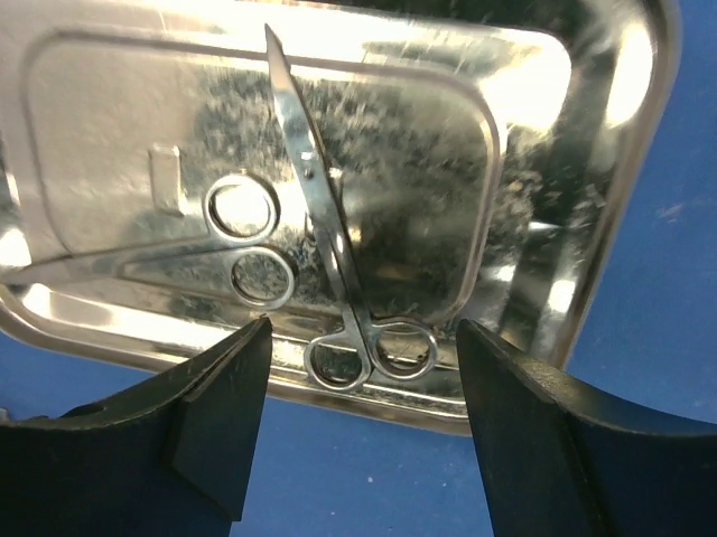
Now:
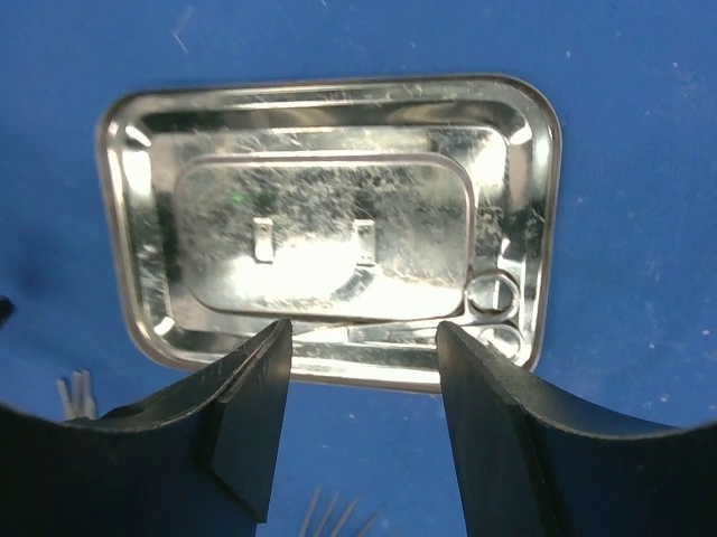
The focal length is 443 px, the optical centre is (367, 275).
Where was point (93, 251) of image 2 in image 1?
out of view
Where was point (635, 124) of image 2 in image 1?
out of view
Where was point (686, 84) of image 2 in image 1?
out of view
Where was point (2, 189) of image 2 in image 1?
out of view
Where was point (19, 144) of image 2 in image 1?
out of view
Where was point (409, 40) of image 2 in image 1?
out of view
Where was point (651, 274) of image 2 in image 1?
out of view
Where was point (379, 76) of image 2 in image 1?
out of view
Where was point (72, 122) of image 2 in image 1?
out of view
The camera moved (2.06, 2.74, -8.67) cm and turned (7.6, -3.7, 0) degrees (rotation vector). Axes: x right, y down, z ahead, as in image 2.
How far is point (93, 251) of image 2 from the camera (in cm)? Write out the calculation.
In image 1: out of view, so can't triangulate
Estimated depth ≈ 28.2 cm
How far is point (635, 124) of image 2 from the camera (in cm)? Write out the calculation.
In image 1: out of view, so can't triangulate
Estimated depth ≈ 19.9 cm
